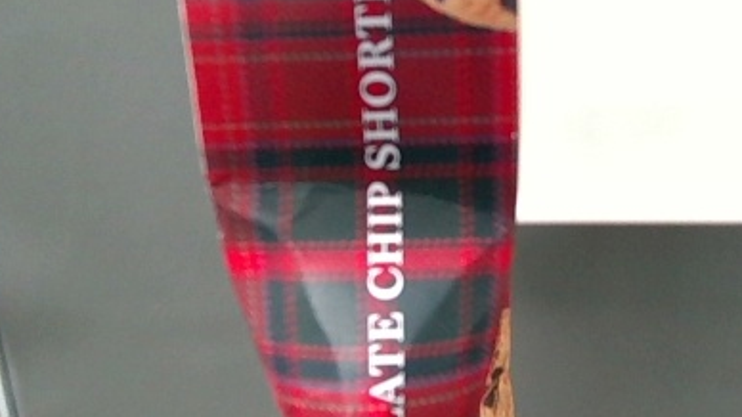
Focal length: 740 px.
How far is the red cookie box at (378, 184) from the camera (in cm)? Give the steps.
Actual size ~ 3.7 cm
Endpoints: (211, 188), (515, 181)
Size in the image = sqrt((515 - 211)**2 + (188 - 181)**2) = 304 px
Distance = focal length * actual size / size in the image = 740 * 3.7 / 304 = 9.0 cm
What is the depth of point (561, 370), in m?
0.468
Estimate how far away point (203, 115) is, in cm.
8.7
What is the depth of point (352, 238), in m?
0.090
